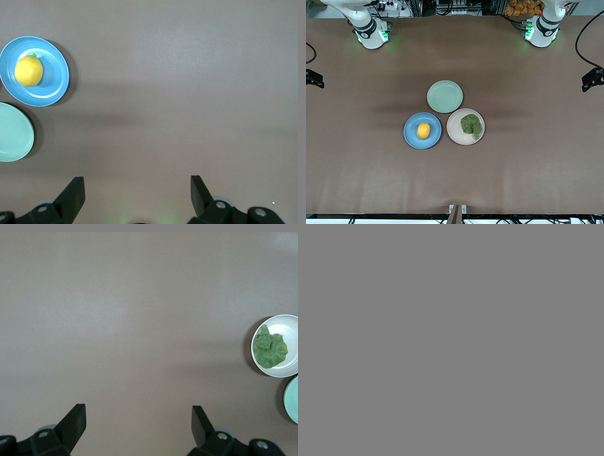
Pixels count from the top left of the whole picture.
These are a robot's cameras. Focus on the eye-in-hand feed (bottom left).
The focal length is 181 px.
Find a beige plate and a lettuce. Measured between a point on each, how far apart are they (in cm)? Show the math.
Beige plate: at (288, 325), depth ~ 56.7 cm
Lettuce: at (270, 348), depth ~ 56.9 cm
Offset across the image ~ 9.3 cm
Depth offset = 56.9 - 56.7 = 0.2 cm
Straight-line distance = sqrt(offset across the image**2 + depth offset**2) = sqrt(9.3**2 + 0.2**2) = 9.3 cm
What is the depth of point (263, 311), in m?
0.575
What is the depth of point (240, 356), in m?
0.590
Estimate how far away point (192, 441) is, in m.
0.616
